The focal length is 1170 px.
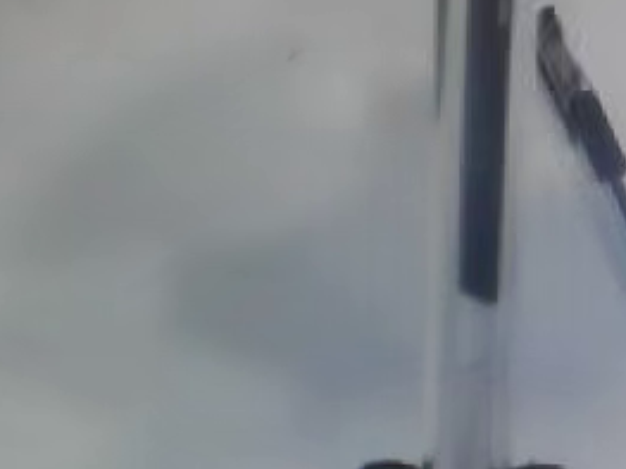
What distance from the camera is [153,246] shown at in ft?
1.195

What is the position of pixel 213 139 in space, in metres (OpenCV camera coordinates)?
(-0.032, -0.031, 0.383)

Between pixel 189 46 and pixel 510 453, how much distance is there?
0.176 meters

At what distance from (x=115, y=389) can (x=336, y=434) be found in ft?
0.212

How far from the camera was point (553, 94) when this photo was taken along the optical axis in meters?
0.379

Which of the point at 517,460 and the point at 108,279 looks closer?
the point at 517,460

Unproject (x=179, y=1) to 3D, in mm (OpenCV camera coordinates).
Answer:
(-45, -80, 412)

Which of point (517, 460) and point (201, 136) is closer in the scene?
point (517, 460)

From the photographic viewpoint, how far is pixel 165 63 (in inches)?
15.72

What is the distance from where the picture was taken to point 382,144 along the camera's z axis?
1.237 ft

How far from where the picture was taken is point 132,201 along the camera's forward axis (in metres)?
0.373

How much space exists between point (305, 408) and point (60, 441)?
68 mm

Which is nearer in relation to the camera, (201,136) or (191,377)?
(191,377)

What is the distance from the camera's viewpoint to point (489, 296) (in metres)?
0.112

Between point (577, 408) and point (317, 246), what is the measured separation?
0.093 m

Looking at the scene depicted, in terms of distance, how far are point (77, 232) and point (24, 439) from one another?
0.218 feet

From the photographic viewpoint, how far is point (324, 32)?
15.81 inches

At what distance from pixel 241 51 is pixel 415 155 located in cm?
7.2

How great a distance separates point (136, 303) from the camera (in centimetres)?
35.5

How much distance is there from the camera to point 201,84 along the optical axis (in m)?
0.394

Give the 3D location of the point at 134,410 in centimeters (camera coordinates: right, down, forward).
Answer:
(-5.0, 5.0, 33.8)
